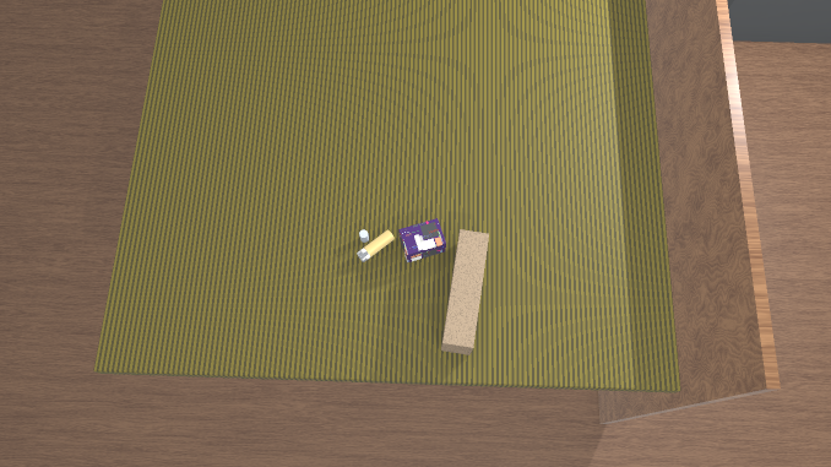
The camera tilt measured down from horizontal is 68 degrees.
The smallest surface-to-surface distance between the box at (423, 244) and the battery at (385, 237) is 0.9 centimetres.
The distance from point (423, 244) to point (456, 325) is 16.0 centimetres.
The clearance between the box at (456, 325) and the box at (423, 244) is 1.9 centimetres.
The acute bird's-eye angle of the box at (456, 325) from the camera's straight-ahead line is 10 degrees.
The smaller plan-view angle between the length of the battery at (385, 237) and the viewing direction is 51 degrees.
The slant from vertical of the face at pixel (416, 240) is 90 degrees.
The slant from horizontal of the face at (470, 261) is 0 degrees.
